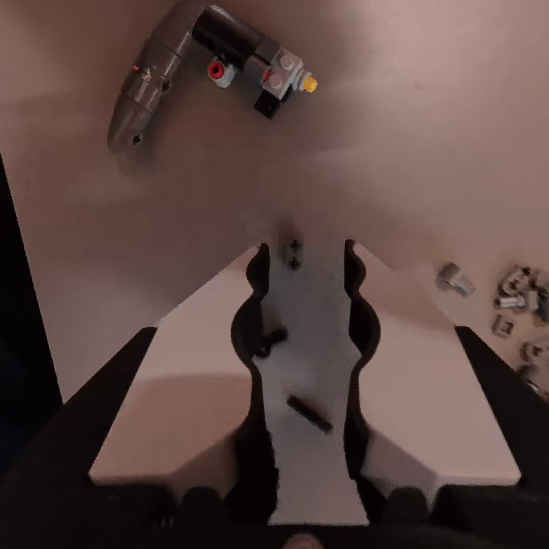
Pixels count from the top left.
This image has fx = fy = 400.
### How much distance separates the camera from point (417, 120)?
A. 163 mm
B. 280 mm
A

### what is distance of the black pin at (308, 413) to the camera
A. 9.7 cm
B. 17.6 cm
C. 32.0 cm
B

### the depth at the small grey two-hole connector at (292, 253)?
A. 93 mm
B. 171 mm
B

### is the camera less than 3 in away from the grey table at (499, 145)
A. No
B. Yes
A

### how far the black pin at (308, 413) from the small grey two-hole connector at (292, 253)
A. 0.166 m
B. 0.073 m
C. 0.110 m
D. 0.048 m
B

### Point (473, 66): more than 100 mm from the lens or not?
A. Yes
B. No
A

